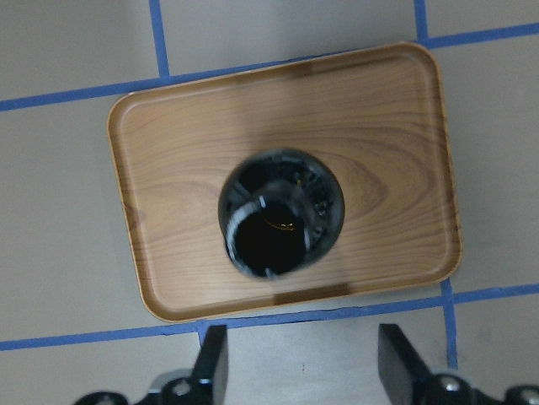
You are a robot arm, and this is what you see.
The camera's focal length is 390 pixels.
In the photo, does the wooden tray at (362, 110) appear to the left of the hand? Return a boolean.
false
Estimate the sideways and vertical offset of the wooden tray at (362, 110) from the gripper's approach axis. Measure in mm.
right: 72 millimetres / up: 123 millimetres
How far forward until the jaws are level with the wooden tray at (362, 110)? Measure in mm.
~217 millimetres
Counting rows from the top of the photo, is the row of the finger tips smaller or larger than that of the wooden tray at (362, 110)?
larger
